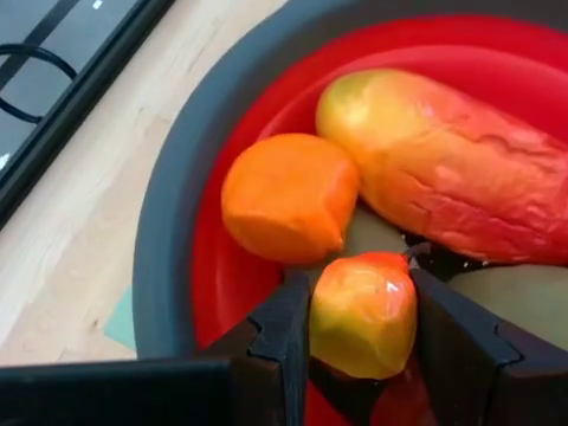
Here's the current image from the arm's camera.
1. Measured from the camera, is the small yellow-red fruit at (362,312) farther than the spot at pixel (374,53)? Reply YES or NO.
NO
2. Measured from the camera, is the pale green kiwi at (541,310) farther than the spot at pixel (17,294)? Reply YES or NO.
NO
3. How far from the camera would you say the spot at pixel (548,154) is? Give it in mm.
Around 119 millimetres.
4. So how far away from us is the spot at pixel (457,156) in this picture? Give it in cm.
It's about 11.4 centimetres away.
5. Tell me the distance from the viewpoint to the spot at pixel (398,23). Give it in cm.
Roughly 13.5 centimetres from the viewpoint.
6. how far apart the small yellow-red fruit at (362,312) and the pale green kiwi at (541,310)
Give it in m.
About 0.072 metres.
